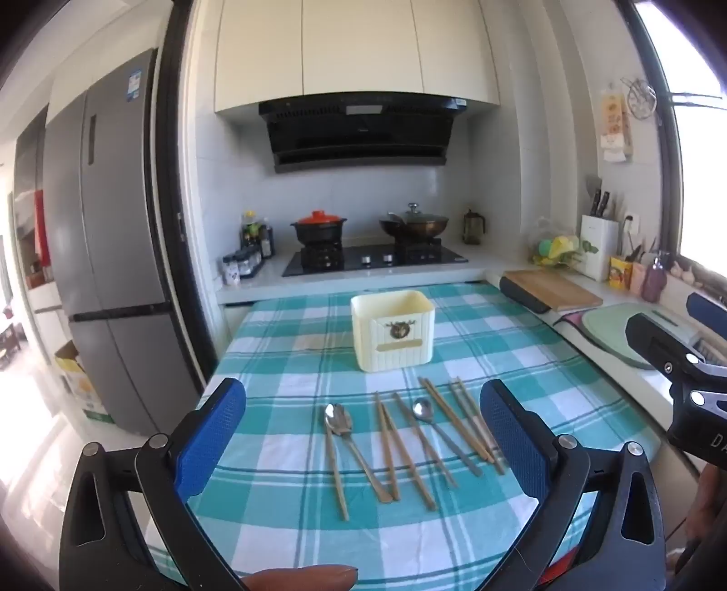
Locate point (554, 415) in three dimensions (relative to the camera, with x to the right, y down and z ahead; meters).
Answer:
(0.347, 0.205, 0.386)

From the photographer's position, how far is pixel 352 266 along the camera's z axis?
3.653ft

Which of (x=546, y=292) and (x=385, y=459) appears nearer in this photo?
(x=385, y=459)

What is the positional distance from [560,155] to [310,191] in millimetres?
1243

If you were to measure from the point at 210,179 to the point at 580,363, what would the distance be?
131.3 centimetres

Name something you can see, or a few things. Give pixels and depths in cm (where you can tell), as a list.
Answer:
- metal spoon (338, 420): 42.9 cm
- black hob (373, 261): 115.2 cm
- grey refrigerator (113, 254)
- teal-and-white checked cloth (291, 358): 62.9 cm
- cream utensil holder (392, 329): 53.5 cm

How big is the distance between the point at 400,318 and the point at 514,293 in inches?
19.94

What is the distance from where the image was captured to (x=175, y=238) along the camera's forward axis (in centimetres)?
77.2

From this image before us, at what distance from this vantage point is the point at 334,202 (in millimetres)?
1415

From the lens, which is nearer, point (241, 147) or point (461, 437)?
point (461, 437)

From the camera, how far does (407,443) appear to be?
0.391m

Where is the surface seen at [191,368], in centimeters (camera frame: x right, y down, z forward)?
(-69.5, 27.8, 97.5)

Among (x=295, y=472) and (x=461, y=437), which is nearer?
(x=295, y=472)

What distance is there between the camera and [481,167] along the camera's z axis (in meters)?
1.268

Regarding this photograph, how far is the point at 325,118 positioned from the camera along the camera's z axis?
1.065 meters

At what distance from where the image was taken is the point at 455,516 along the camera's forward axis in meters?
0.260

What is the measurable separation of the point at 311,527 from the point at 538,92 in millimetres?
1595

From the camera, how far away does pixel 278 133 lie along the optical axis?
3.557ft
